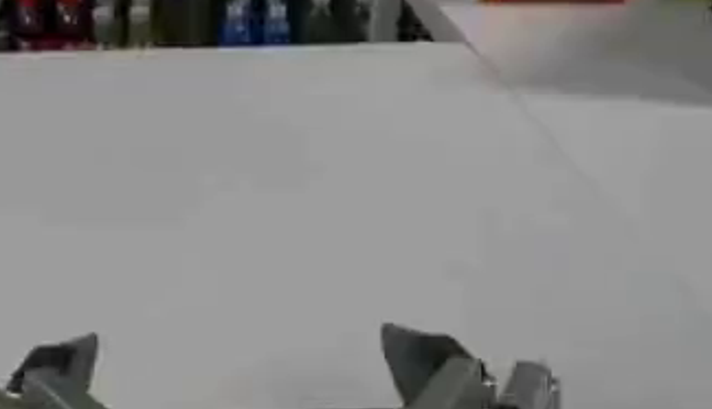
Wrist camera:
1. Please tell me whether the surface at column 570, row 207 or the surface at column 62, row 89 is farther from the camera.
The surface at column 62, row 89
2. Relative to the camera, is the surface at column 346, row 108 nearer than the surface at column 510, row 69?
Yes
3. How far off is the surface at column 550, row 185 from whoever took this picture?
47.6 centimetres
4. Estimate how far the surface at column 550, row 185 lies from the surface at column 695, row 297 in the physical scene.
11.0 centimetres
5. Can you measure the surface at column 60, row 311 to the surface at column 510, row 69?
42.9 centimetres
